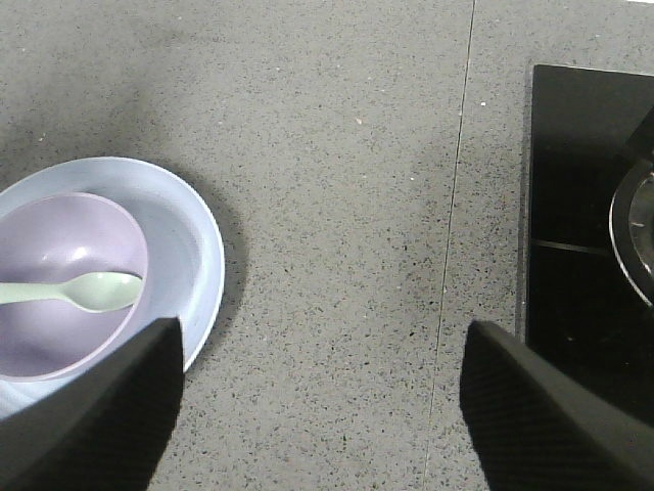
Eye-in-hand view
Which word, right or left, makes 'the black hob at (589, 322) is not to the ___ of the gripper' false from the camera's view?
Right
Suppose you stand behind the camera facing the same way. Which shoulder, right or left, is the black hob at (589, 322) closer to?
Right
